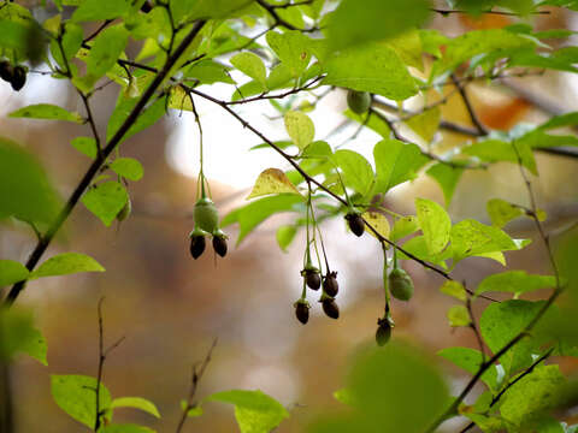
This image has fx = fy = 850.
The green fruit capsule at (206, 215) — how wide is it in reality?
1.0 cm.

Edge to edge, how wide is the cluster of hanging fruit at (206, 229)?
1.3 cm.

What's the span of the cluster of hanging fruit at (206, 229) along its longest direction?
2.4 cm.

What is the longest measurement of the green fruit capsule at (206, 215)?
1.5 cm.

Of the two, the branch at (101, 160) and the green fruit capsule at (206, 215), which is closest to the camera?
The branch.

